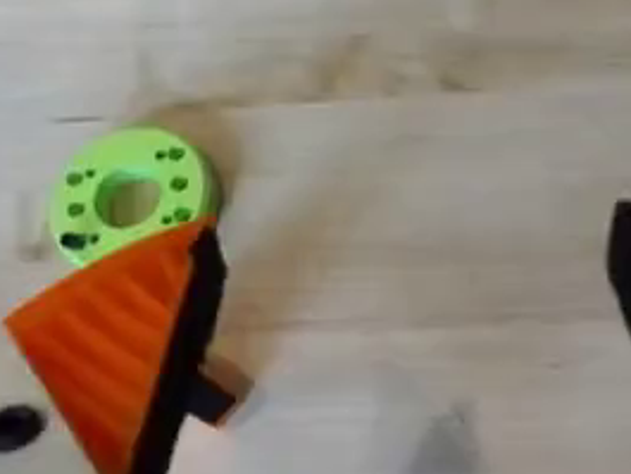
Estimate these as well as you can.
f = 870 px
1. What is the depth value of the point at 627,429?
Approx. 40.6 cm.
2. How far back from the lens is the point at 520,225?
Approx. 45.5 cm.
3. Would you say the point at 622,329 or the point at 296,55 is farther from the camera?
The point at 296,55.
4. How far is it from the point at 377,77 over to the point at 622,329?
Approx. 20.1 cm.
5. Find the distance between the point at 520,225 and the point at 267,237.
Approx. 13.7 cm.
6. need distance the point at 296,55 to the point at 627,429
Approx. 28.3 cm.
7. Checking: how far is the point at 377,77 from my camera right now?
Approx. 50.9 cm.
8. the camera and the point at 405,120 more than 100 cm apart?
No.
